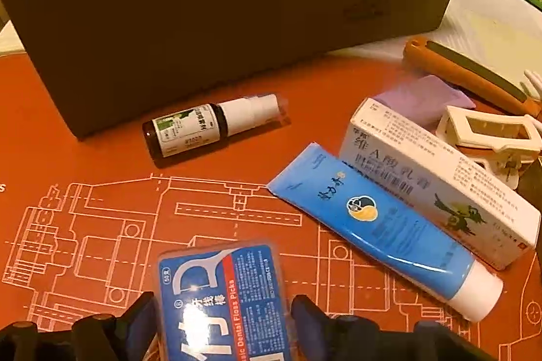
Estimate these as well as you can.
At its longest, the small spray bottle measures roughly 8.5 centimeters.
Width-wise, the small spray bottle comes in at 2.4 centimeters.
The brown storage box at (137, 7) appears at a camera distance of 16.3 centimeters.
